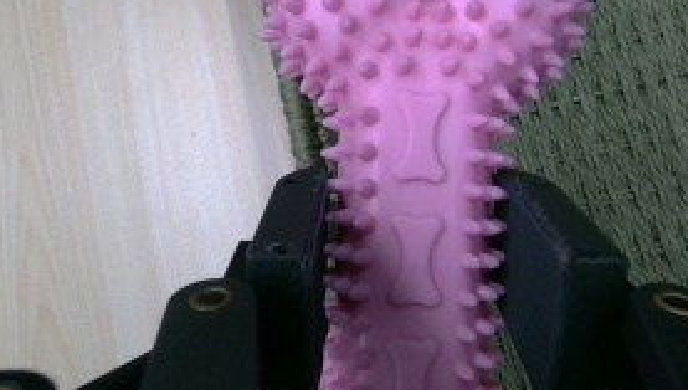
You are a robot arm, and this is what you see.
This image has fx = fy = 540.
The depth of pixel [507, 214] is 8.5 centimetres.
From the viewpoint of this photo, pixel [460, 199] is 8.0 centimetres away.
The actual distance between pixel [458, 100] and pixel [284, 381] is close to 4.7 centimetres.
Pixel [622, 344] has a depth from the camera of 6.8 centimetres.
